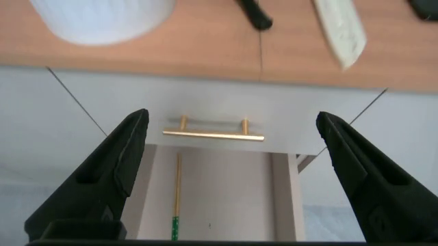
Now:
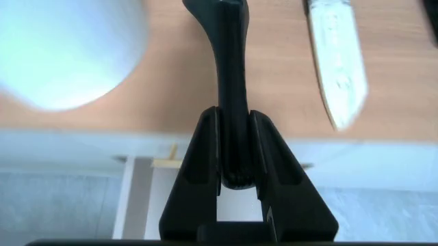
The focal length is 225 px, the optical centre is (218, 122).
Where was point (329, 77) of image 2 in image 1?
[333, 33]
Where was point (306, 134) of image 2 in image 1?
[317, 71]
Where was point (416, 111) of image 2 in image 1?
[410, 59]
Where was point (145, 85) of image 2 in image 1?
[171, 34]
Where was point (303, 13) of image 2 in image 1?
out of view
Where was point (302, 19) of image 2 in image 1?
out of view
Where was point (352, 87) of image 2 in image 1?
[353, 40]
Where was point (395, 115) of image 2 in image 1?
[392, 61]
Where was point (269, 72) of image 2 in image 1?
[280, 30]
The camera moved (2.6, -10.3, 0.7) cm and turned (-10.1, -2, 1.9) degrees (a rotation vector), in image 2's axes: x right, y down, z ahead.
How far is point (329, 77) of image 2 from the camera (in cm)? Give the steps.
Same point in image 1: (333, 33)
Lens distortion: small
Without the rotation = (333, 33) rotated by (10.1, 2, -1.9) degrees = (351, -24)
Disparity in y = -24 - 77 = -101 px
Pixels from centre = -24 - 122 = -146 px
Depth = (focal length · move down - pixels from centre · move ahead) / disparity = (225 · (-10.3) - (-146) · 0.7) / (-101) = (-2317.5 - (-102.2)) / (-101) = -2215.3 / (-101) = 21.9 cm
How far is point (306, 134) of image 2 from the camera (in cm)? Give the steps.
Same point in image 1: (317, 71)
Lens distortion: small
Without the rotation = (317, 71) rotated by (10.1, 2, -1.9) degrees = (330, 22)
Disparity in y = 22 - 134 = -112 px
Pixels from centre = 22 - 122 = -100 px
Depth = (focal length · move down - pixels from centre · move ahead) / disparity = (225 · (-10.3) - (-100) · 0.7) / (-112) = (-2317.5 - (-70)) / (-112) = -2247.5 / (-112) = 20.1 cm
